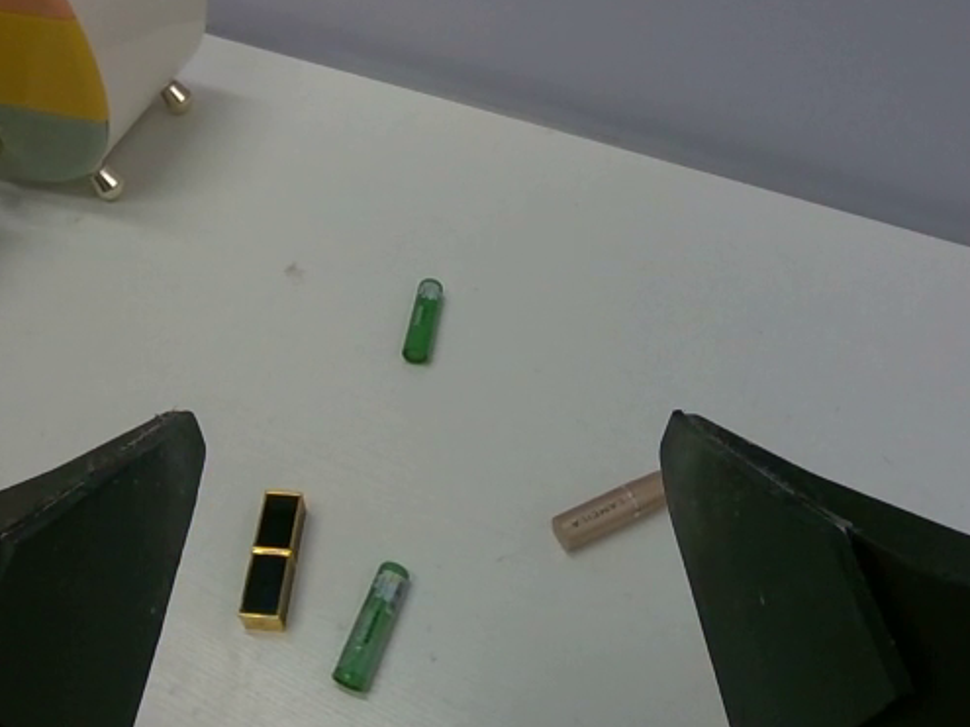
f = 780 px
Q1. How far does the hand need to go straight ahead to be even with the green tube @ (375, 626)? A rough figure will do.
A1. Roughly 6cm

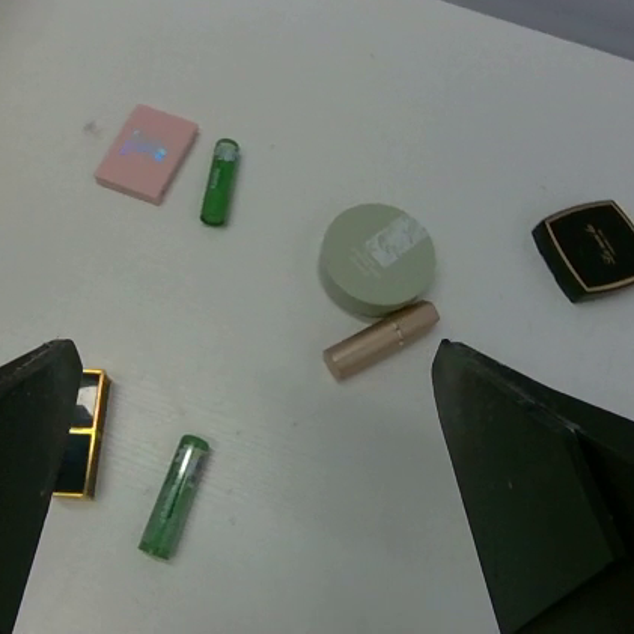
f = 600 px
Q2. How far does the hand need to go straight ahead to be even with the pink square? A rough figure will do.
A2. Roughly 28cm

